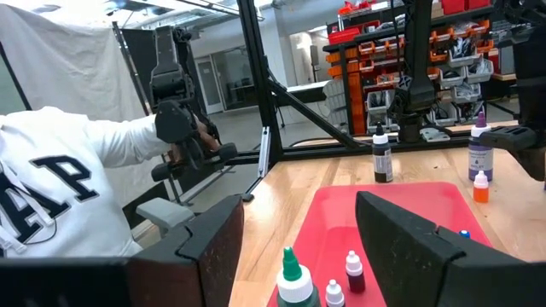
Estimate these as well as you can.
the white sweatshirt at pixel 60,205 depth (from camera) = 0.404 meters
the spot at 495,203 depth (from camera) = 0.418 meters
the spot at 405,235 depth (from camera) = 0.073 meters
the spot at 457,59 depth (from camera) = 1.450 meters
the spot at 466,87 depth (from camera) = 1.499 meters
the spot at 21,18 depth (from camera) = 1.206 meters
